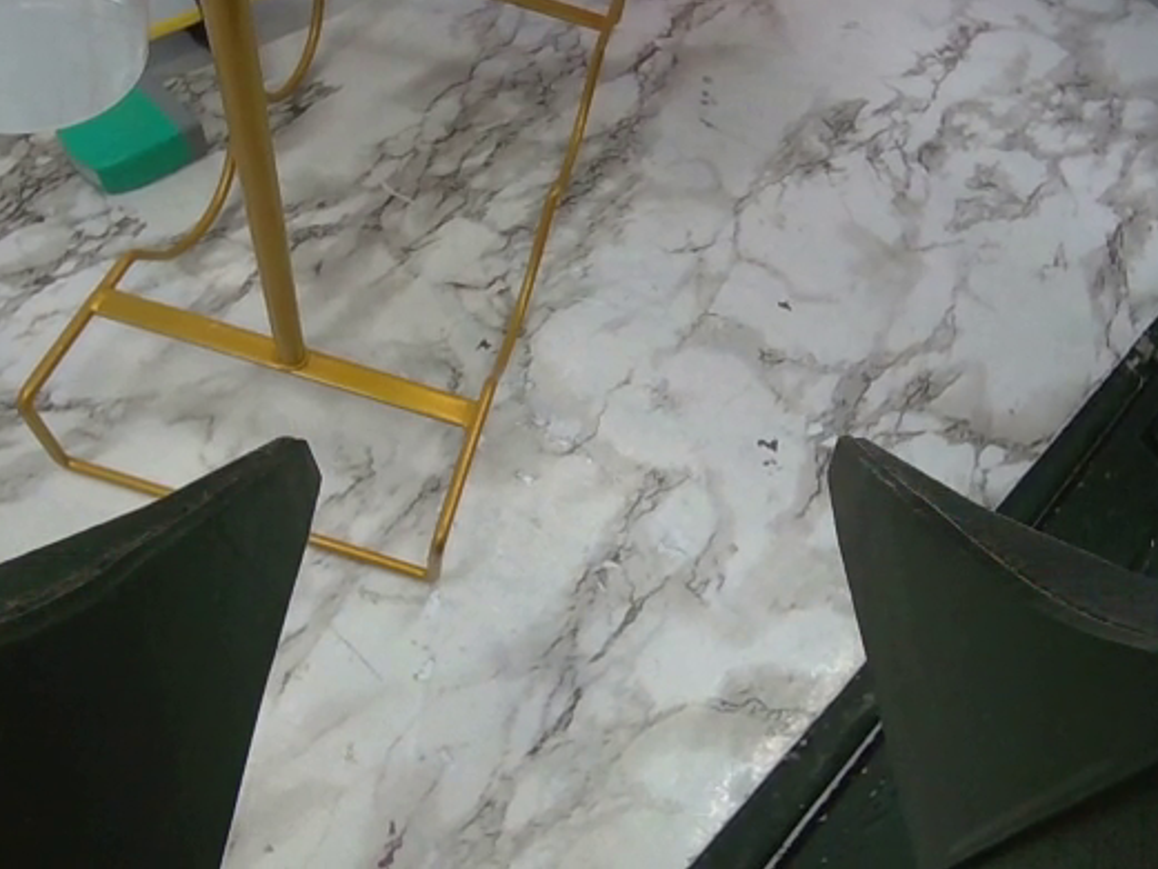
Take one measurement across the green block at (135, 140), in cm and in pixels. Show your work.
Actual size ≈ 5.3 cm
Opposite edges: (85, 174), (185, 108)
Size in the image = √((185 − 85)² + (174 − 108)²) = 120 px
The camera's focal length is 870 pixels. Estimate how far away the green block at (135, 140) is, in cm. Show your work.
Depth = focal length × actual size / size in the image = 870 × 5.3 / 120 = 38.4 cm
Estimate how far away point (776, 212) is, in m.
0.472
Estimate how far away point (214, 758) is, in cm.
11.2
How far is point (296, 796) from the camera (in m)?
0.297
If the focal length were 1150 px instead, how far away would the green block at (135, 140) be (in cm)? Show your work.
Depth = focal length × actual size / size in the image = 1150 × 5.3 / 120 = 50.8 cm
